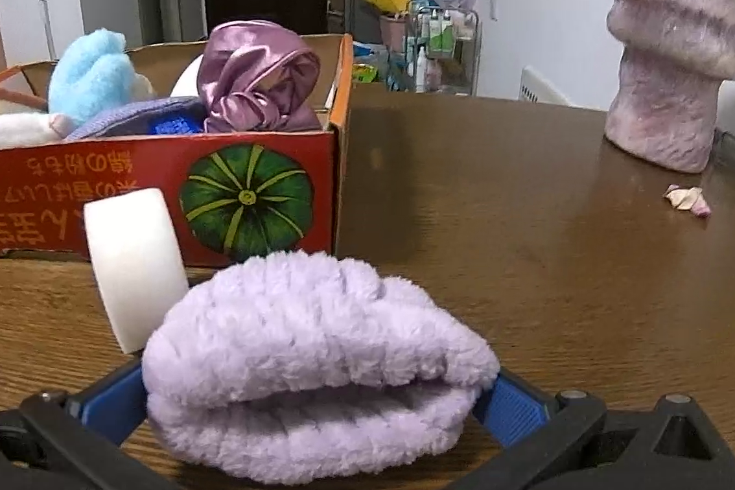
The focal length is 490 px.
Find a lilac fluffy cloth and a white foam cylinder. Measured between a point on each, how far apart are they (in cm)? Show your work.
Lilac fluffy cloth: pixel (313, 373), depth ≈ 10.7 cm
White foam cylinder: pixel (135, 266), depth ≈ 15.3 cm
Difference in the image plane ≈ 6.3 cm
Depth difference = 15.3 - 10.7 = 4.6 cm
Distance = √(difference in the image plane² + depth difference²) = √(6.3² + 4.6²) = 7.8 cm
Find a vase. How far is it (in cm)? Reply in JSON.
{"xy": [679, 41], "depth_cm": 26.1}
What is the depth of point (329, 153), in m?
0.19
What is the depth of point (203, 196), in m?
0.20
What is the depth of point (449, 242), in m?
0.24
